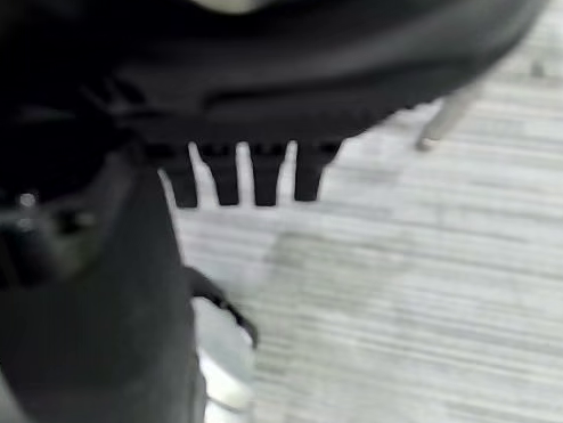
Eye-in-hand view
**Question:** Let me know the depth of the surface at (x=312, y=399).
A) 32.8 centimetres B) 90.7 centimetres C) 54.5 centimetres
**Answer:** C)

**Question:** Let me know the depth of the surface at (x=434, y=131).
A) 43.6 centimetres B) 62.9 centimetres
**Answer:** B)

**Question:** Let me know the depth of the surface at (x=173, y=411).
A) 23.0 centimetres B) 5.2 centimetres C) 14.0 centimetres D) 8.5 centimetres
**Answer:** C)

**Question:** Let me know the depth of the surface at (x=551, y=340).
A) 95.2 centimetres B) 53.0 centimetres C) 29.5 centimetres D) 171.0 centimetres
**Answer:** B)

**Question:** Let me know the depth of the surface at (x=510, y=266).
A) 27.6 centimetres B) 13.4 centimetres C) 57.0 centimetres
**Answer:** C)

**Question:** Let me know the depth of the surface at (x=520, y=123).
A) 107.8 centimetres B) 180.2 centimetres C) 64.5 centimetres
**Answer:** C)

